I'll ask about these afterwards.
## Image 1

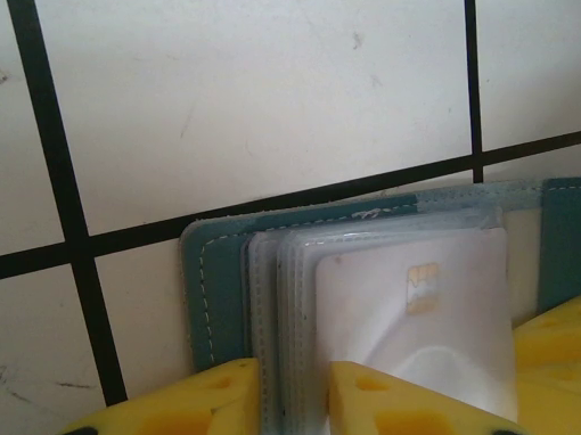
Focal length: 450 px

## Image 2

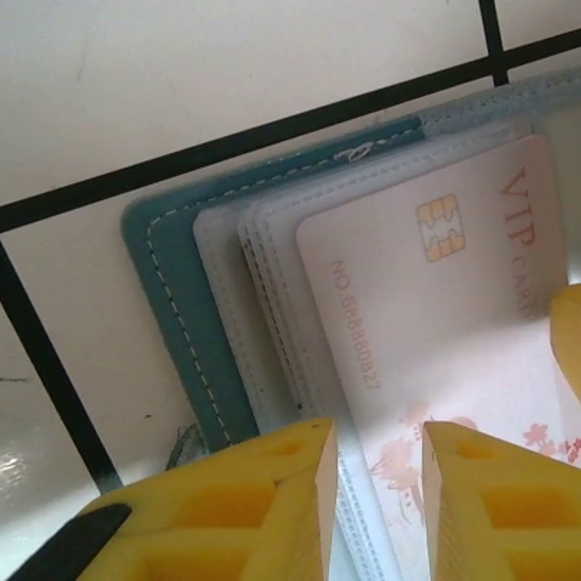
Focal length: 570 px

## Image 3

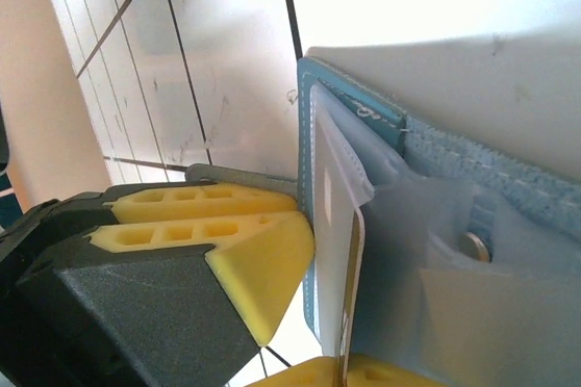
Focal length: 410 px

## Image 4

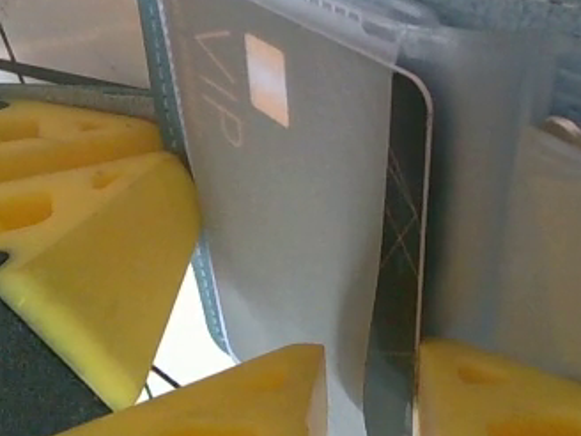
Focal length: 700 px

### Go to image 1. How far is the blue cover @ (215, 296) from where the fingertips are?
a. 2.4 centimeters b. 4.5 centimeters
a

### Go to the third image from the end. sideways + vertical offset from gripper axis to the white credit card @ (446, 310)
1.3 centimeters to the right and 1.1 centimeters up

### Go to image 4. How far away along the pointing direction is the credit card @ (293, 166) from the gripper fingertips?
1.5 centimeters

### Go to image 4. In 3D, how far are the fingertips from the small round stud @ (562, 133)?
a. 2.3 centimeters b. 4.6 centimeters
b

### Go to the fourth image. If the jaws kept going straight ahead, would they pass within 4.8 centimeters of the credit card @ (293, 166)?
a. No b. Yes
b

